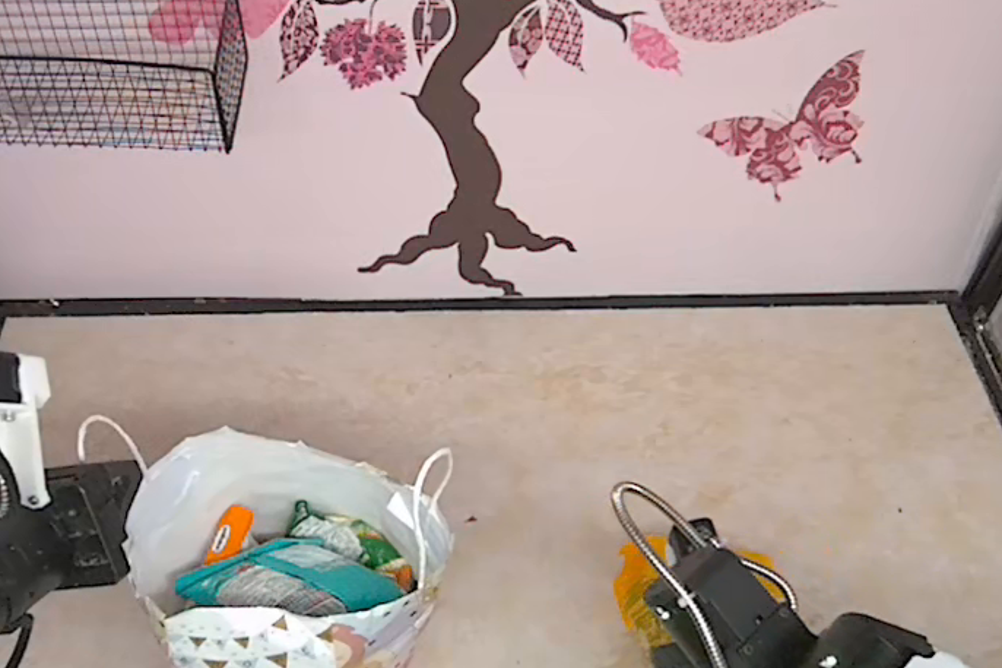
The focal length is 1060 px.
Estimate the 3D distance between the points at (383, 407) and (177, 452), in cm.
38.8
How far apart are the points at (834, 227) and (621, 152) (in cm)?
27.4
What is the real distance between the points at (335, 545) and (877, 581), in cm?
51.9
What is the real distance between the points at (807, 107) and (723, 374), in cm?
29.4
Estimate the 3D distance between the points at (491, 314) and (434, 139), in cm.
22.1
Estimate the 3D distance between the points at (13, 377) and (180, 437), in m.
0.19
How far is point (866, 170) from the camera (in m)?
1.17
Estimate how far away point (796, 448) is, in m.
1.11
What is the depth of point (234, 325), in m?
1.23
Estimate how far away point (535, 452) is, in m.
1.11
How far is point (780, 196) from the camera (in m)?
1.20
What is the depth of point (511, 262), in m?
1.24
